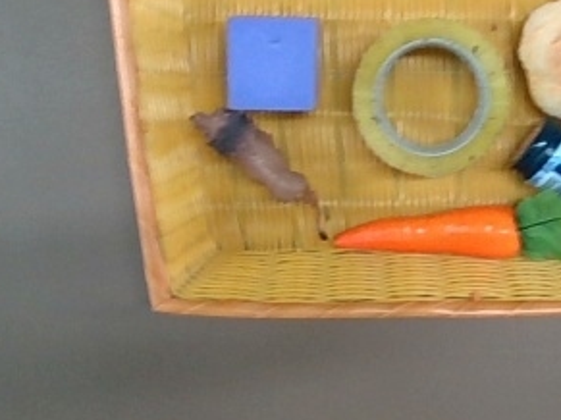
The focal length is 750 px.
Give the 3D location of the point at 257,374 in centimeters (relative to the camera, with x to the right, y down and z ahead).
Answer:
(-1.8, 13.6, 62.0)

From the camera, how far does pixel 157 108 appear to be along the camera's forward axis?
0.548 meters

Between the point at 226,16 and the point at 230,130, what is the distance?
97 mm

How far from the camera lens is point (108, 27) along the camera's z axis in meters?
0.599

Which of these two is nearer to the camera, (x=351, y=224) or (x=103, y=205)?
(x=351, y=224)

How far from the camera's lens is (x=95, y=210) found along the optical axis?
623mm

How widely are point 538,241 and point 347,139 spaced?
164mm

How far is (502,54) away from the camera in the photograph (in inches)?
21.43

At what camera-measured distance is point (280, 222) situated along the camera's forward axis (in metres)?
0.593

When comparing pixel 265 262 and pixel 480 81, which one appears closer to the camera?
pixel 480 81

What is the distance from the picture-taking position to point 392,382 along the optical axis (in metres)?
0.601

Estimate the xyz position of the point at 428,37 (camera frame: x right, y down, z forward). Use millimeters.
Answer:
(108, -126, 539)

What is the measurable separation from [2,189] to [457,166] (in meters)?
0.358

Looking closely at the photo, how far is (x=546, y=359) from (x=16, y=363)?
17.20 inches

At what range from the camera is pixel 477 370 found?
0.587 metres

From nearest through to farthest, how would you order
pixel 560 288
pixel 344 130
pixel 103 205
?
pixel 560 288
pixel 344 130
pixel 103 205

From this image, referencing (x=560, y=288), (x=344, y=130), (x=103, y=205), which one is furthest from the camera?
(x=103, y=205)

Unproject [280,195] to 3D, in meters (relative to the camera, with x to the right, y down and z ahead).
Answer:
(0.001, -0.010, 0.551)

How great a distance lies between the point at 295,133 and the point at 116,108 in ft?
0.461

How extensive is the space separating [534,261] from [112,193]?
333 mm

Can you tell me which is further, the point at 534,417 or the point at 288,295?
the point at 534,417

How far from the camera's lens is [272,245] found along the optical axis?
59.8 cm

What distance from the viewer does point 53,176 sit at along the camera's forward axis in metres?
0.625
